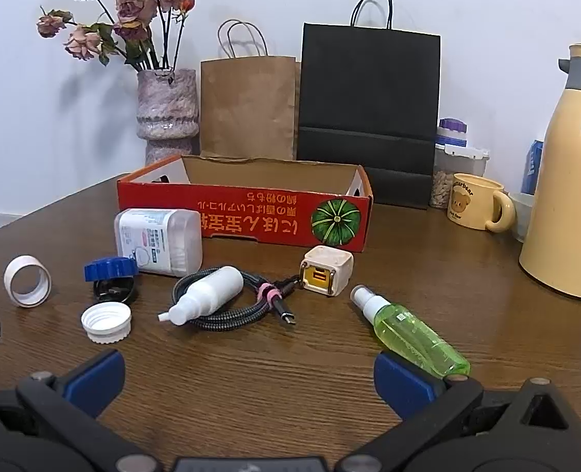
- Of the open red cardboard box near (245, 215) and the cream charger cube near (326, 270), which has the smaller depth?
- the cream charger cube
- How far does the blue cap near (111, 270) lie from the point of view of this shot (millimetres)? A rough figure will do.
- 323 millimetres
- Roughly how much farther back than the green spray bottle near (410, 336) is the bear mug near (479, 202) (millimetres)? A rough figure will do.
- 331 millimetres
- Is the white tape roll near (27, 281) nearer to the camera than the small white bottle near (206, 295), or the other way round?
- the small white bottle
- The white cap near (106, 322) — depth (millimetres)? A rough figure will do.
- 270 millimetres
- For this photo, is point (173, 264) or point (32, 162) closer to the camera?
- point (173, 264)
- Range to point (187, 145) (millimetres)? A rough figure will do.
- 785 millimetres
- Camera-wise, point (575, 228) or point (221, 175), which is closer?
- point (575, 228)
